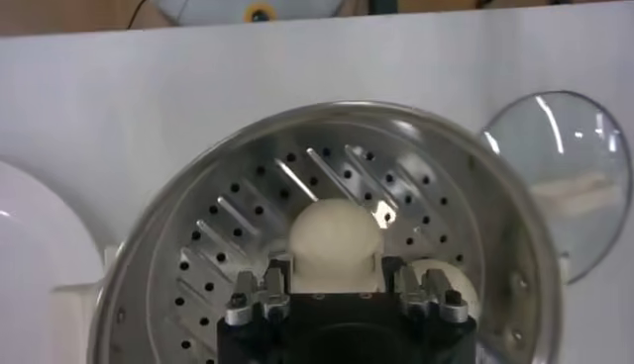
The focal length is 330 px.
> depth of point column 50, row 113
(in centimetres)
Around 34.2 cm.
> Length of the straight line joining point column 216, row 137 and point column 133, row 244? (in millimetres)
Around 226 mm.
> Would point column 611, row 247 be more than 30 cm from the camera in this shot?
Yes.
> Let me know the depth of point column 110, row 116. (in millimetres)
Around 353 mm.
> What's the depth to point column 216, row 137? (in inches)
Around 14.8 in.
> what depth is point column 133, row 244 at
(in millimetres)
Around 170 mm.
